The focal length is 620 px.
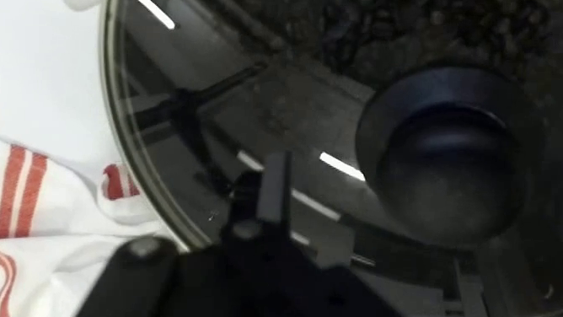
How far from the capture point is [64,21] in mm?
340

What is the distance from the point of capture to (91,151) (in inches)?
15.30

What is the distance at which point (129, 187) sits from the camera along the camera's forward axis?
39.1 centimetres

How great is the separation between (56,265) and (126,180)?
3.57 inches

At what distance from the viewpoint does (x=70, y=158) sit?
395 millimetres

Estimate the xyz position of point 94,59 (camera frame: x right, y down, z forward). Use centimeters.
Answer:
(-10.4, -5.6, 34.8)

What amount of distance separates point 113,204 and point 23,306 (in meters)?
0.136

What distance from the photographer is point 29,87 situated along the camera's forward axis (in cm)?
36.8

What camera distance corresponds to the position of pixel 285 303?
101 millimetres

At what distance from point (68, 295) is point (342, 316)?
0.381 metres

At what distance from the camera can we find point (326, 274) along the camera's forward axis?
101 mm

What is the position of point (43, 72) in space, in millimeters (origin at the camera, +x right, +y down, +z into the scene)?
(-137, -50, 359)

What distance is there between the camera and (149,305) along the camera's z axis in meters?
0.100

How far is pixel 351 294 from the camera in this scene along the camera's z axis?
9.6 centimetres

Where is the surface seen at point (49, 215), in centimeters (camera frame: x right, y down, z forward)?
(-15.3, 3.7, 42.0)
